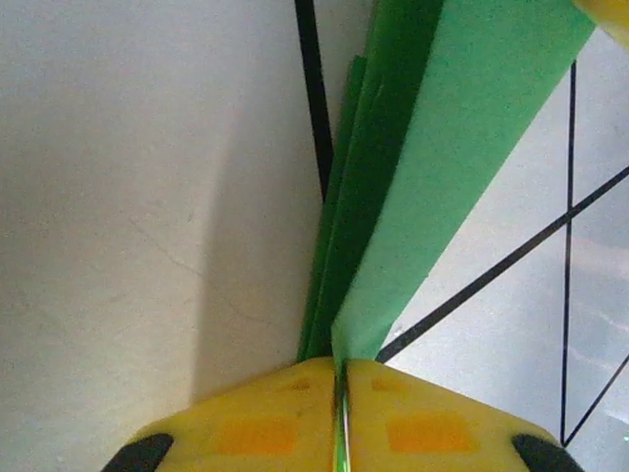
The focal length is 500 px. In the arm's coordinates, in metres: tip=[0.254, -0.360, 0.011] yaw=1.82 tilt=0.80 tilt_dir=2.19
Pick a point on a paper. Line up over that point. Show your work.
Paper: at (435, 147)
Where the gripper would land: (327, 374)
Gap right in the image: about 0.012 m
Gap up in the image: about 0.044 m
Image right, in the arm's axes = (cos(yaw), sin(yaw)) = (cos(1.82), sin(1.82)) = (-0.247, 0.969)
Image up, in the arm's axes = (-sin(yaw), cos(yaw)) = (-0.969, -0.247)
Move = gap right * image right + gap up * image up = 0.012 * (-0.247, 0.969) + 0.044 * (-0.969, -0.247) = (-0.046, 0.001) m
Goal = tip + move = (0.254, -0.360) + (-0.046, 0.001) = (0.208, -0.359) m
Distance to move = sqrt((-0.046)^2 + 0.001^2) = 0.046 m
Already lined up (within 0.02 m)? 0.046 >= 0.02, so no
